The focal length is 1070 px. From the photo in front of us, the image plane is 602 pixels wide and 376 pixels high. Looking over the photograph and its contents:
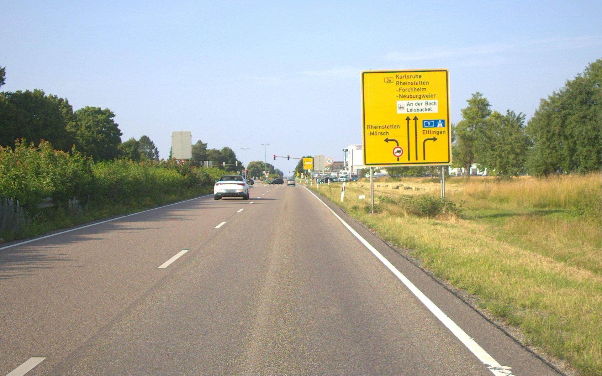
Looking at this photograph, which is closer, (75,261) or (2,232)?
(75,261)

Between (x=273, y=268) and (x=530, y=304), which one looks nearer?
(x=530, y=304)

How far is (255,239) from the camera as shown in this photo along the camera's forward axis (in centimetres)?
2390

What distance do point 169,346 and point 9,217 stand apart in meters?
16.1

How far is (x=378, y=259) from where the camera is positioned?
1841 cm

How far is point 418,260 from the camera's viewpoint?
19.1 metres

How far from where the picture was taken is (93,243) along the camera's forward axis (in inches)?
881

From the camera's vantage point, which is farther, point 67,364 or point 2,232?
point 2,232

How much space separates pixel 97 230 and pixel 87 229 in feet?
2.13

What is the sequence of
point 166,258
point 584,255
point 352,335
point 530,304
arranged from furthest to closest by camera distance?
point 584,255 > point 166,258 > point 530,304 > point 352,335

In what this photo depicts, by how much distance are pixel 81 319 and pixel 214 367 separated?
2958 millimetres

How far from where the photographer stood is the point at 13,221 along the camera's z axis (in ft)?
74.8

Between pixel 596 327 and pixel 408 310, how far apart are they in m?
2.02

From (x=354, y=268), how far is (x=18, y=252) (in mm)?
6732

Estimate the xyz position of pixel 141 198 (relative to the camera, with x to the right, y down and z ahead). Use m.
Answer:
(-6.24, 0.58, 42.50)

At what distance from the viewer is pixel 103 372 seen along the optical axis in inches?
319

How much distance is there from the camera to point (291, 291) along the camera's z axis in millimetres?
13664

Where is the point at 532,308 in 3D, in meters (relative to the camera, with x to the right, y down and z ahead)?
(2.72, 1.44, 12.53)

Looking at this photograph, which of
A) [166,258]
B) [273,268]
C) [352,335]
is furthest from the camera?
[166,258]

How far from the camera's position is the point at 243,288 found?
13957mm

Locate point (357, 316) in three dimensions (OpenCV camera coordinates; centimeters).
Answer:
(62, 140, 1140)

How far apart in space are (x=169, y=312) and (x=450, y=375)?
14.1 ft

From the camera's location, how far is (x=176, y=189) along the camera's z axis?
2282 inches
